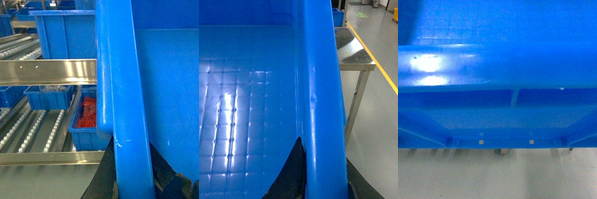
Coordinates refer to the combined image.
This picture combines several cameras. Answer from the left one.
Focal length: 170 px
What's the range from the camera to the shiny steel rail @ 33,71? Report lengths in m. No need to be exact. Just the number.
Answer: 0.65
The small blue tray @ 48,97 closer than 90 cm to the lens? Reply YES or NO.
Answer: NO
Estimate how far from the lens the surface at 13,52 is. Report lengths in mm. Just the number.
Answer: 1062
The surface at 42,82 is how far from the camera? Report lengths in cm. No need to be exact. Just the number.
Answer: 67
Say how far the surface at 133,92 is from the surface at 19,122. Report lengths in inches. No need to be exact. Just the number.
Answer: 54
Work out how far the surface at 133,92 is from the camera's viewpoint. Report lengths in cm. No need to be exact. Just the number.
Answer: 8
